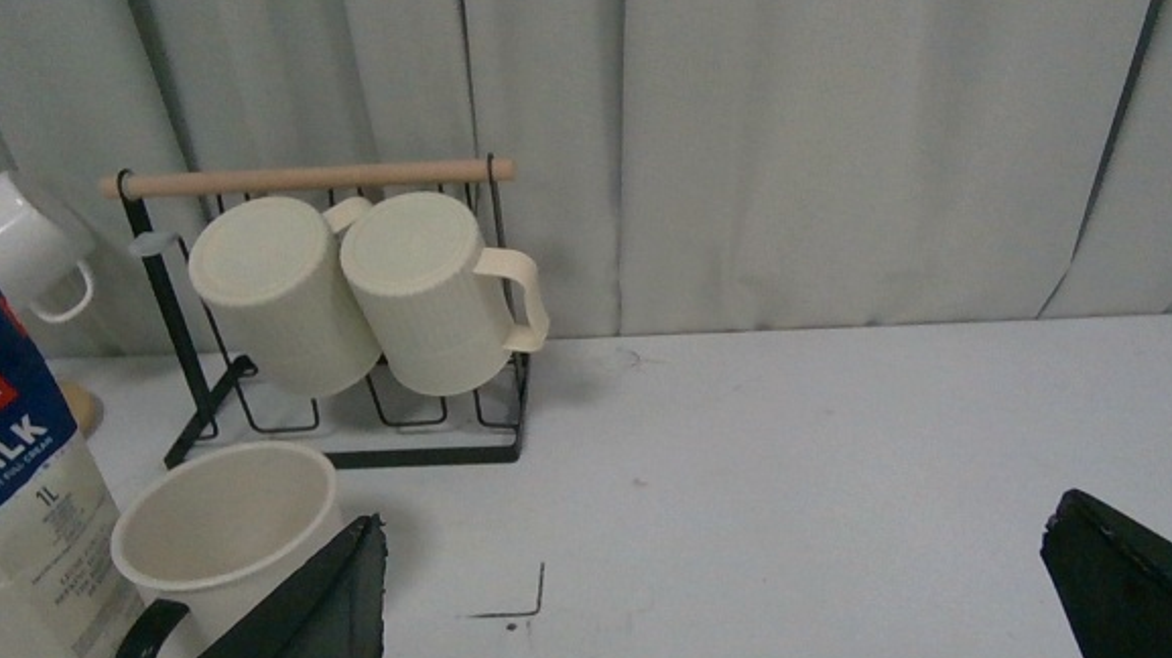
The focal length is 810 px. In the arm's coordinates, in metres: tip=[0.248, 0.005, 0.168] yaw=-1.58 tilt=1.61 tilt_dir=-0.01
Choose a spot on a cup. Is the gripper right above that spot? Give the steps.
Cup: pixel (220, 543)
Where the gripper would land: below the image
Error right in the image ≈ -0.215 m
Error up in the image ≈ 0.230 m
Image right, in the arm's axes = (cos(yaw), sin(yaw)) = (cos(-1.58), sin(-1.58)) = (-0.009, -1.000)
Image up, in the arm's axes = (-sin(yaw), cos(yaw)) = (1.000, -0.009)
Move = error right × image right + error up × image up = -0.215 × (-0.009, -1.000) + 0.230 × (1.000, -0.009) = (0.232, 0.213) m
Target = tip + move = (0.248, 0.005) + (0.232, 0.213) = (0.480, 0.218) m
Length of the move = √(0.232² + 0.213²) = 0.315 m
Lined up (within 0.02 m)? 0.315 ≥ 0.02, so no
